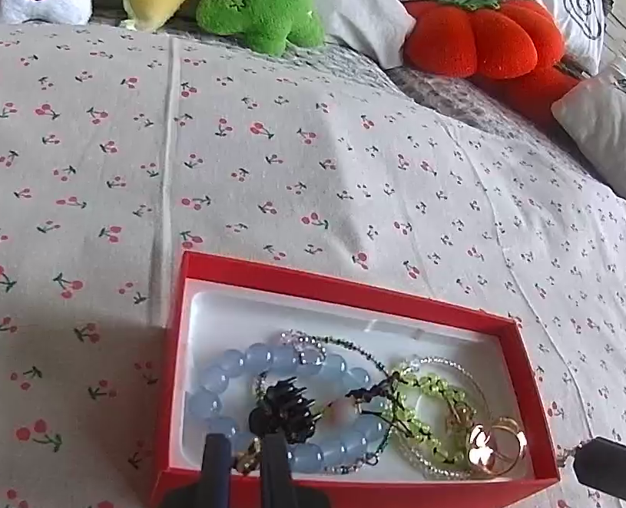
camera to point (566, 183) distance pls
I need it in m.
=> ~0.525 metres
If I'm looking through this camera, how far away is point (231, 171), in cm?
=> ~32.1 centimetres
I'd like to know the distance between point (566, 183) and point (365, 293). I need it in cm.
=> ~44.1 centimetres
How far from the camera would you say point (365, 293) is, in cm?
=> ~21.3 centimetres
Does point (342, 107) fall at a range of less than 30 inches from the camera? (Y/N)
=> Y
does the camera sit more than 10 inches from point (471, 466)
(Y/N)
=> N
